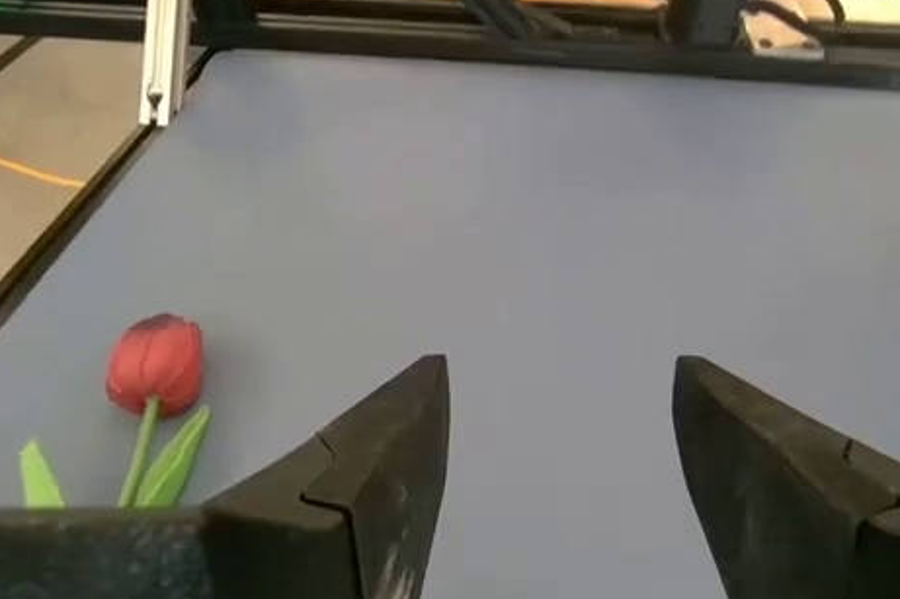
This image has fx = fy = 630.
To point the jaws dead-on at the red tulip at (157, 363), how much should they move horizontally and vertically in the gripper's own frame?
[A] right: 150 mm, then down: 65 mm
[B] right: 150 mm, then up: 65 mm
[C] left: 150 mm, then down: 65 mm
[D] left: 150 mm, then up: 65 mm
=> C
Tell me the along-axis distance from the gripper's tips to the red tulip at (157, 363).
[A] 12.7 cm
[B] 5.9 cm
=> A
